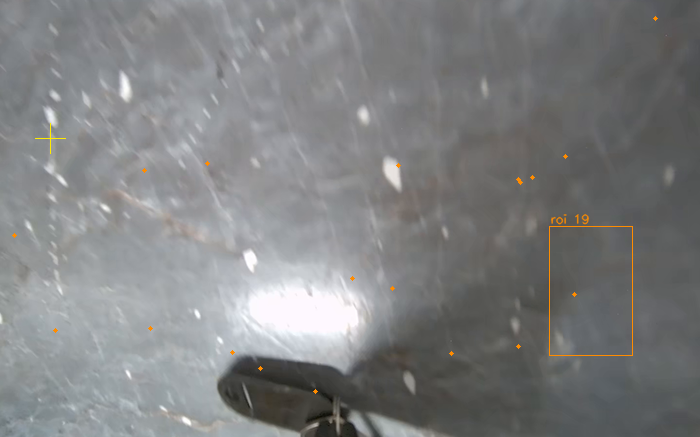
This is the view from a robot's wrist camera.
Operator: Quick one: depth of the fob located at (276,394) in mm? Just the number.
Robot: 109
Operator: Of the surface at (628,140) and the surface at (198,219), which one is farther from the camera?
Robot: surface at (198,219)
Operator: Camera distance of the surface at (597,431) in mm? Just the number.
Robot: 81
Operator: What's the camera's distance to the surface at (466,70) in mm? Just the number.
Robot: 74
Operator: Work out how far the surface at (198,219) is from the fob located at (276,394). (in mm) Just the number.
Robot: 61
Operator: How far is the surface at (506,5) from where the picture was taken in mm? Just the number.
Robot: 70
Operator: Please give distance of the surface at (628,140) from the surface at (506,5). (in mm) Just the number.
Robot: 35
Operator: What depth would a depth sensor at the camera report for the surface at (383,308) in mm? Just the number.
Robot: 91
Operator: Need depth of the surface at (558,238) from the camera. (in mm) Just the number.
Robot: 76
